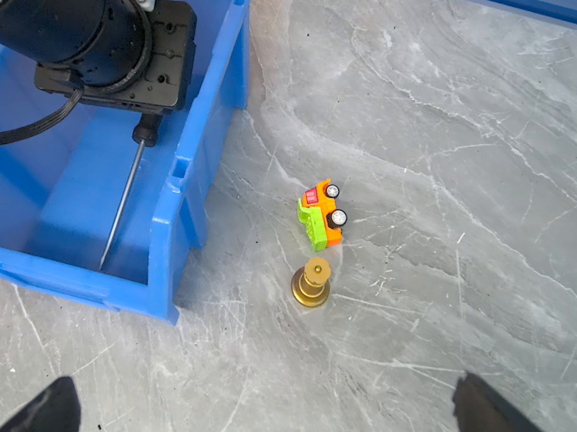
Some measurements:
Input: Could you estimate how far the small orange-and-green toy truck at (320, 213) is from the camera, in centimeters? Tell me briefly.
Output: About 30.1 centimetres.
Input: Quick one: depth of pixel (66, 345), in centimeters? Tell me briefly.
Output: About 27.4 centimetres from the camera.
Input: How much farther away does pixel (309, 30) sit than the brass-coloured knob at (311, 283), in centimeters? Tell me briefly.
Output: Depth difference is 14.8 centimetres.
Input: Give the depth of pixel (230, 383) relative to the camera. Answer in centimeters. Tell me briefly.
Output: I'd say 27.5 centimetres.
